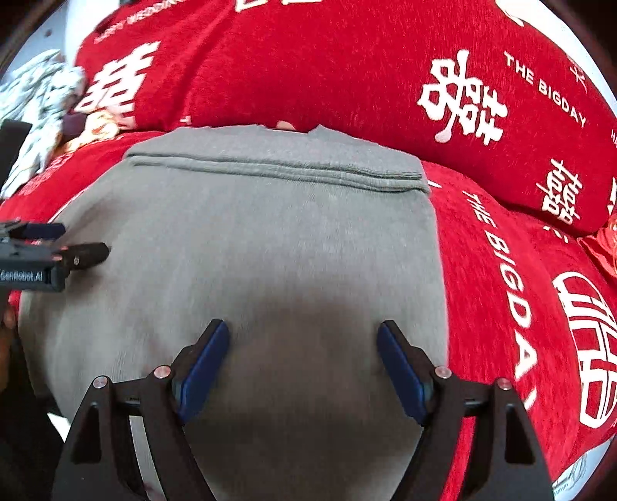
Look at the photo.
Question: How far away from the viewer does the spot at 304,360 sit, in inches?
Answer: Around 4.2 inches

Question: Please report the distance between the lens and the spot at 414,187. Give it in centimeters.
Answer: Around 20.5 centimeters

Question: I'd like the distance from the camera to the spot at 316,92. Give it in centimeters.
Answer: Around 34.2 centimeters

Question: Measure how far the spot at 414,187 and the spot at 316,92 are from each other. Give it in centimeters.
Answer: Around 28.0 centimeters

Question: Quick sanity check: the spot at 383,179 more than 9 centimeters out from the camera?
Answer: Yes

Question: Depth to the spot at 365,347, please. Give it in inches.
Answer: Around 4.4 inches

